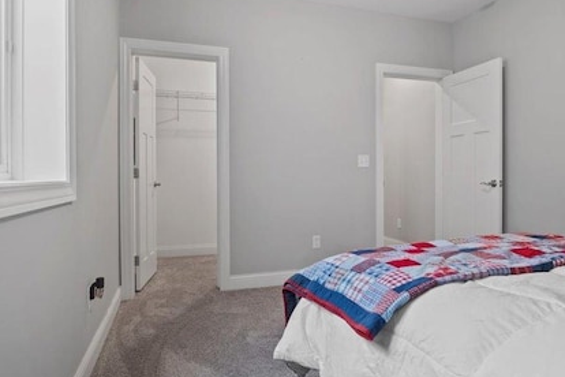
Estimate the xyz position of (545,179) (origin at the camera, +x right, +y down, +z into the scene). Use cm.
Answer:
(200, -7, 290)

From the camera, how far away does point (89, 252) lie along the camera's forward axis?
194 centimetres

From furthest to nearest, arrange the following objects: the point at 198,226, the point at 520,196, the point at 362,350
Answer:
the point at 198,226 → the point at 520,196 → the point at 362,350

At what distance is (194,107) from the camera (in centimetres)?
480

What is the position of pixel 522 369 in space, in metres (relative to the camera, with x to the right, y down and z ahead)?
(0.43, 0.32, 0.68)

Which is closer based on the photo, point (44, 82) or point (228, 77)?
point (44, 82)

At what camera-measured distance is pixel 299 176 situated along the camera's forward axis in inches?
133

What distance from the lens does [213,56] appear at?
316cm

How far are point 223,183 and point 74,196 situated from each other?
63.5 inches

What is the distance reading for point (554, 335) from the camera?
0.71 m

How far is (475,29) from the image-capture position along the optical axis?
3.53 m

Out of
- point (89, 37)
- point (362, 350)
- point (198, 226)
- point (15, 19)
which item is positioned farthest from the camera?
point (198, 226)

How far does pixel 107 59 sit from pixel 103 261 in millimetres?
1228

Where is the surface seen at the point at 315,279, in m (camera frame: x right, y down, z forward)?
(0.12, 0.33, 1.44)

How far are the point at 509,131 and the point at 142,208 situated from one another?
10.3ft

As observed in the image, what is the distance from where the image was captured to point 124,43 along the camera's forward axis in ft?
9.79

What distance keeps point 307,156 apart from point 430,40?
5.68ft

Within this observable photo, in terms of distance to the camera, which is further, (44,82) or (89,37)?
(89,37)

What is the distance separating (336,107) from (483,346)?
9.47 feet

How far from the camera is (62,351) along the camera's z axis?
1.47 metres

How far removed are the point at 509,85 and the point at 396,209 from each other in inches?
82.9

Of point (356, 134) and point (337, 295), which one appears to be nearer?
point (337, 295)

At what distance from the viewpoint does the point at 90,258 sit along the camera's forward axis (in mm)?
1964
